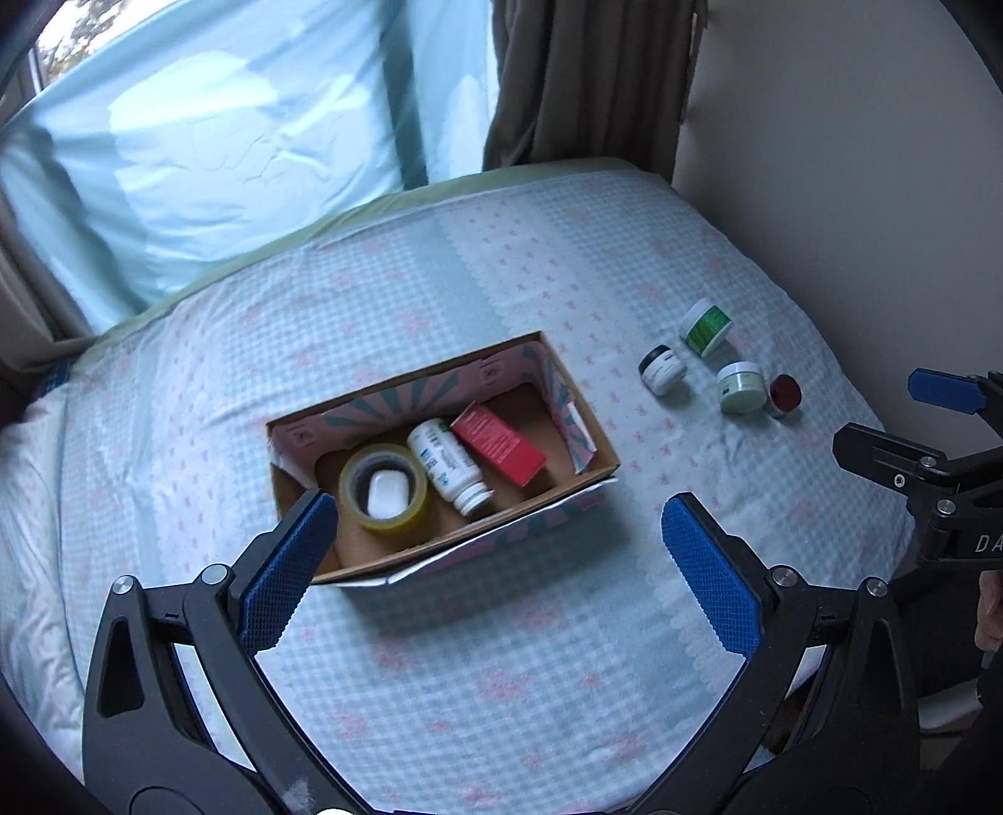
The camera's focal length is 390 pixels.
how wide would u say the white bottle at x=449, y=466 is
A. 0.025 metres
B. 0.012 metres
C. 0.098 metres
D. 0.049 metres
D
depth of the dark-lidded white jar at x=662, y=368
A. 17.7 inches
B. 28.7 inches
A
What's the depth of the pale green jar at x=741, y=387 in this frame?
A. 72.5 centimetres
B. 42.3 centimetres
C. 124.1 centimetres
B
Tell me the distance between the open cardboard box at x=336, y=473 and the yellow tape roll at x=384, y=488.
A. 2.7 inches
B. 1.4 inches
A
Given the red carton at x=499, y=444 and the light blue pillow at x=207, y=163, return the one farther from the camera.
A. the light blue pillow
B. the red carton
A
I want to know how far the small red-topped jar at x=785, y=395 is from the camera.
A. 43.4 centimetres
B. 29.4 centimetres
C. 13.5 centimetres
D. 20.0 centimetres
A
